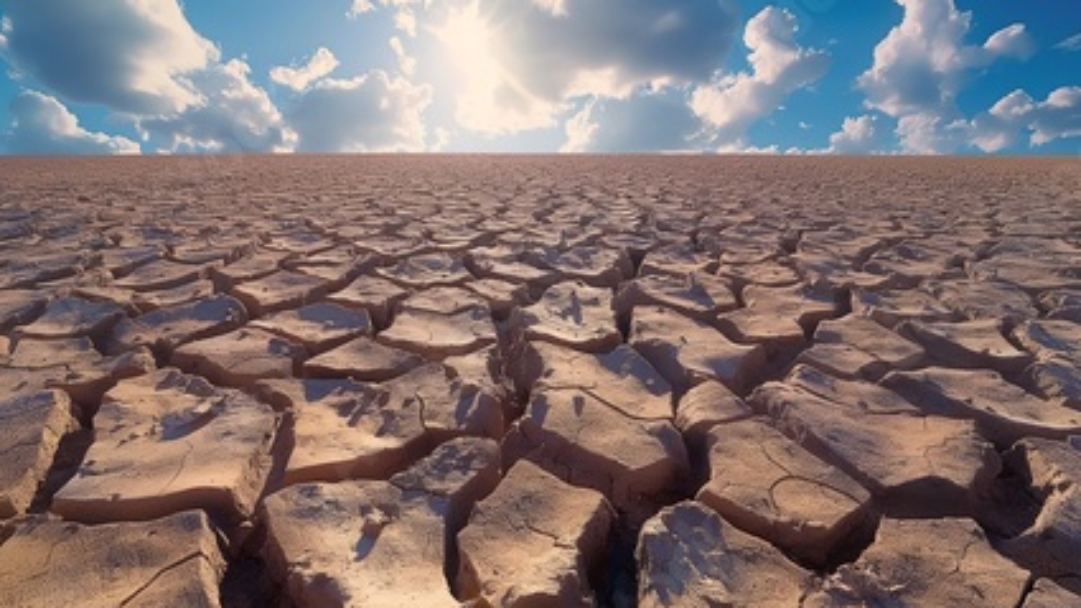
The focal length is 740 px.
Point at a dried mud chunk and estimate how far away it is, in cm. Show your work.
Pixel: (883, 441)
Opposite edges: (761, 387), (985, 489)
Size in pixels = √((985 − 761)² + (489 − 387)²) = 246 px
Real size ≈ 27.0 cm
Distance from the camera = focal length × real size / size in pixels = 740 × 27.0 / 246 = 81.2 cm
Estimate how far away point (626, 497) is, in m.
0.776
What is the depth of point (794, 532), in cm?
68.6
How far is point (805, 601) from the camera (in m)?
0.603
